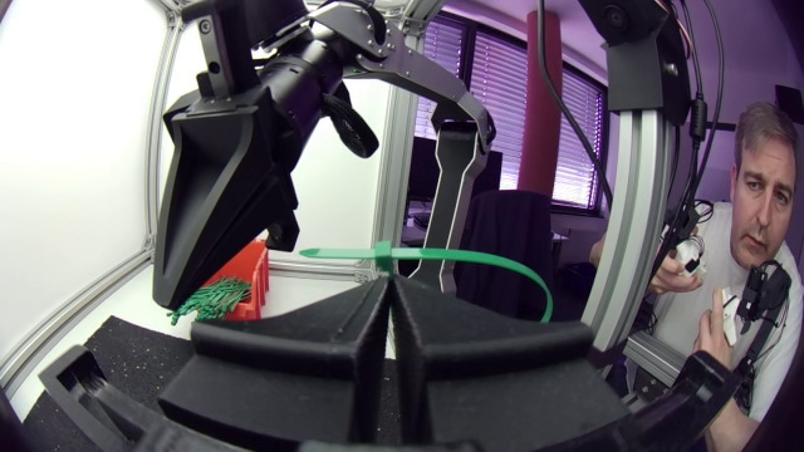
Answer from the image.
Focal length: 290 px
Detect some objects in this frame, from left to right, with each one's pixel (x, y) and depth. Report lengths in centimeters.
red plastic bin: [251, 265]; 64.1 cm
black computer monitor: [423, 176]; 187.9 cm
window blind: [444, 39]; 231.4 cm
window blind: [499, 72]; 259.8 cm
black office chair: [515, 225]; 102.4 cm
window blind: [577, 182]; 293.6 cm

